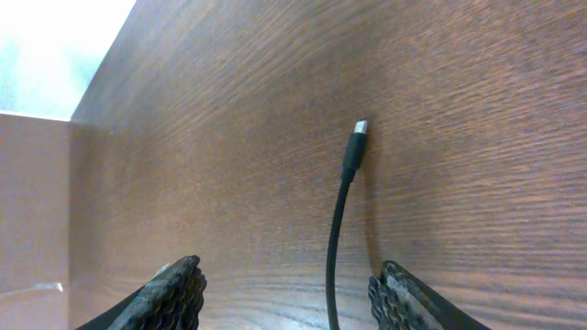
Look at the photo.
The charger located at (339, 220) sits 0.158 m from the camera.
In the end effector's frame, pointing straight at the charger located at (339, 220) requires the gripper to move down.
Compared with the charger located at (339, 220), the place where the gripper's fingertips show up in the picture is lower.
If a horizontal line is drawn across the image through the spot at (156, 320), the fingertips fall above it.
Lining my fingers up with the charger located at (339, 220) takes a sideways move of 0.026 m to the right.
